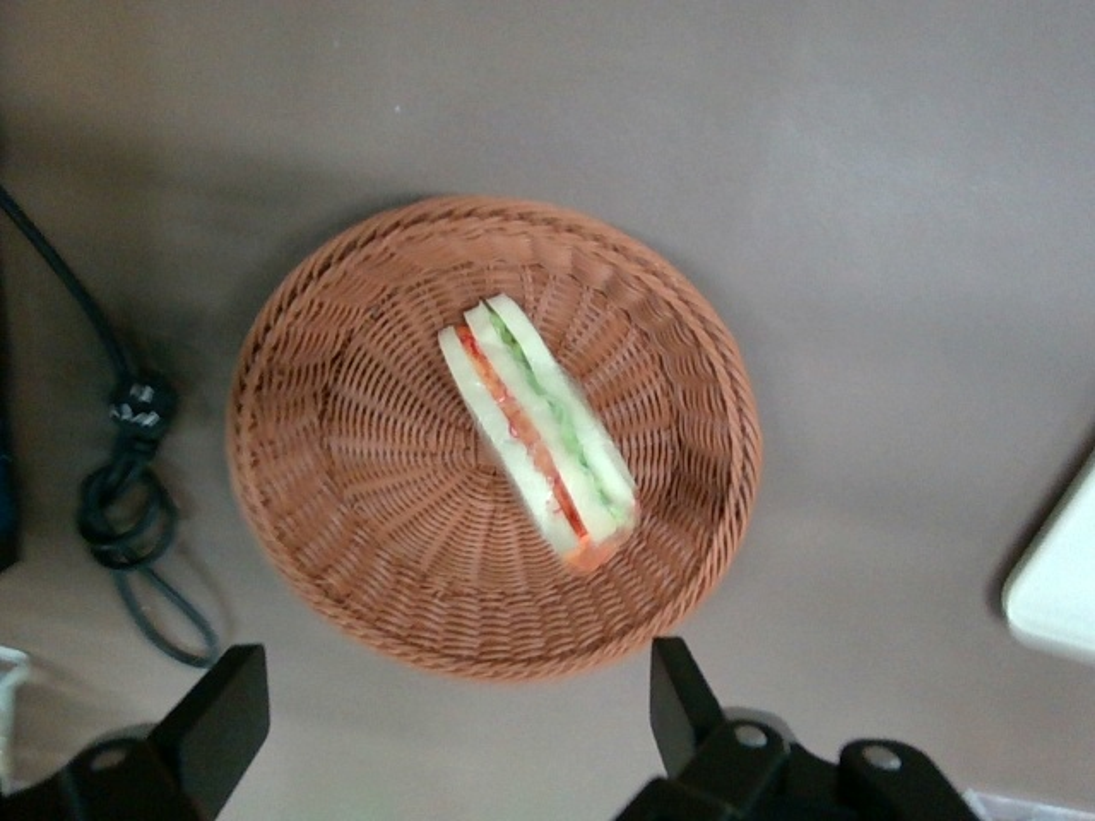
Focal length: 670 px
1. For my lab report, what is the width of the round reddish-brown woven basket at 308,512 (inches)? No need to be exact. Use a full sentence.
The real-world width of the round reddish-brown woven basket at 308,512 is close to 11 in.
